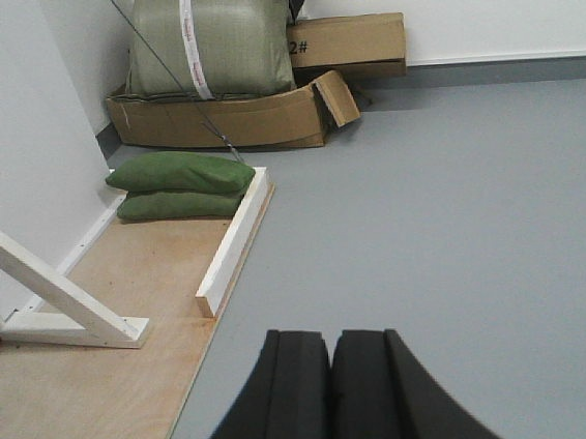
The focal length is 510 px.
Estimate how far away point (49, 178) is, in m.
1.56
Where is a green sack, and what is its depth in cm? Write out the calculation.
Pixel: (152, 171)
Edges: (116, 170), (254, 173)
Span in pixels = sqrt((254 - 116)^2 + (173 - 170)^2) = 138 px
Physical span ≈ 45.8 cm
Depth = focal length * physical span / span in pixels = 510 * 45.8 / 138 = 169.3 cm
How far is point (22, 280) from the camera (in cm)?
122.5
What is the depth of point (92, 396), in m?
1.21
